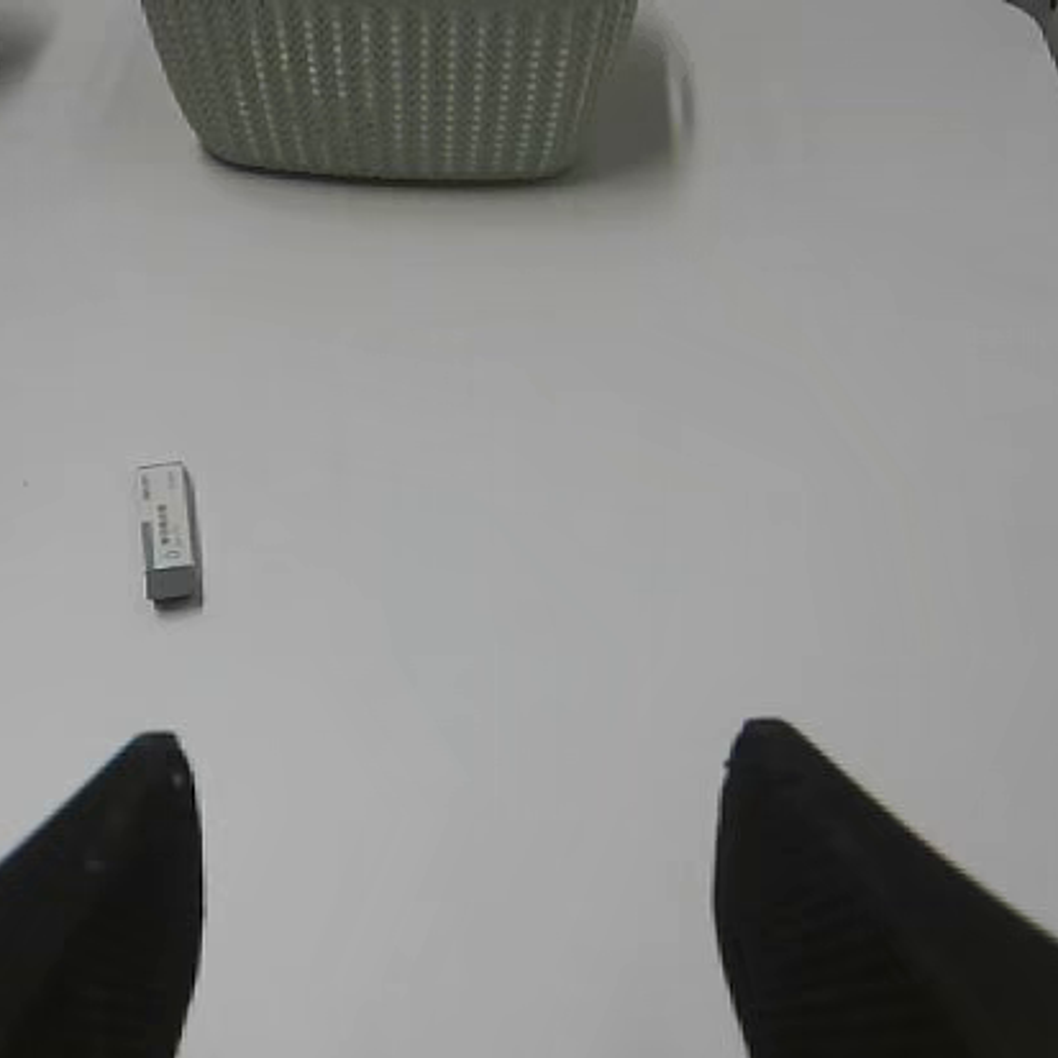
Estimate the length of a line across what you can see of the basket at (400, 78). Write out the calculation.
Physical span ≈ 17.1 cm
Edge pixels: (172, 93), (595, 93)
Span in the image = 595 - 172 = 423 px
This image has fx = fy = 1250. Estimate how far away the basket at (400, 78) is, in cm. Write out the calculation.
Distance = focal length × physical span / span in the image = 1250 × 17.1 / 423 = 50.5 cm
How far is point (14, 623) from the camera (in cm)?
39.9
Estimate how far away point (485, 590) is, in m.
0.412
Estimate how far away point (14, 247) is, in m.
0.508
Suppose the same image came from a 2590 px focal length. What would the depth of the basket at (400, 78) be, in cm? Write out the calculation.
Distance = focal length × physical span / span in the image = 2590 × 17.1 / 423 = 104.7 cm
